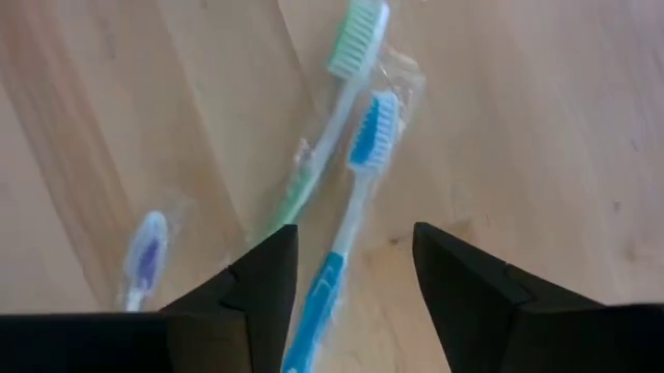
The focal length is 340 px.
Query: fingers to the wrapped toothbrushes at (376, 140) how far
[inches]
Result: about 1.6 in
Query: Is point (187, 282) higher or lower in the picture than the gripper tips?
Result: lower
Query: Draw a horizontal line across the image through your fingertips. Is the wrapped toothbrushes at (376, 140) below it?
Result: no
